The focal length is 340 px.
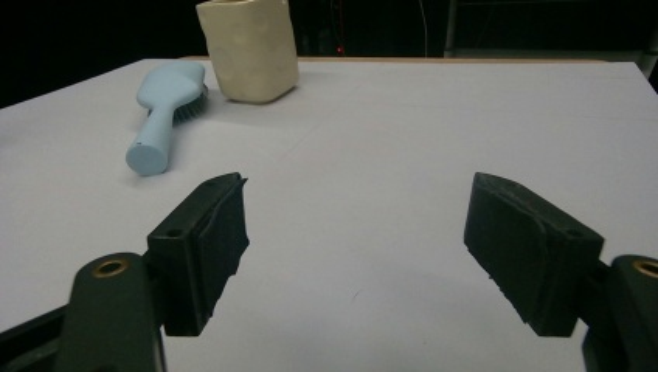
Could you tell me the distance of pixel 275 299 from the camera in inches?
6.45

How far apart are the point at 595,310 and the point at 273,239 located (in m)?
0.158

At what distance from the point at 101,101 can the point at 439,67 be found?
0.471 m

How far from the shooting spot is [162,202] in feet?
0.804

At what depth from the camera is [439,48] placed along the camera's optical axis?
158.2cm

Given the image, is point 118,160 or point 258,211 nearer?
point 258,211

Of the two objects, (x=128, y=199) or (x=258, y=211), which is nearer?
(x=258, y=211)

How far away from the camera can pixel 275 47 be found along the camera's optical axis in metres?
0.368

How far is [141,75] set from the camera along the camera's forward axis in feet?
1.893

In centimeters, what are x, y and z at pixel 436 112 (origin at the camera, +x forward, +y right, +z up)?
(32.2, 10.4, 7.0)

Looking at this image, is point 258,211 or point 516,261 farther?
point 258,211

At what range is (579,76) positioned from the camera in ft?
1.175

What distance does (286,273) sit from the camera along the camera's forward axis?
0.580ft

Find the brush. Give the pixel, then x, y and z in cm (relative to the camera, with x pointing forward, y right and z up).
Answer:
(166, 109), at (33.0, -15.9, 7.5)

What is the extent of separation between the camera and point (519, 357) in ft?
0.421

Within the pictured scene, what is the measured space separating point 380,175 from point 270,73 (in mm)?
203

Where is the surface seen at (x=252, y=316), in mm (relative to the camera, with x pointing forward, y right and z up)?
(157, -36, -61)

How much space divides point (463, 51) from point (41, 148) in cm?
170.0
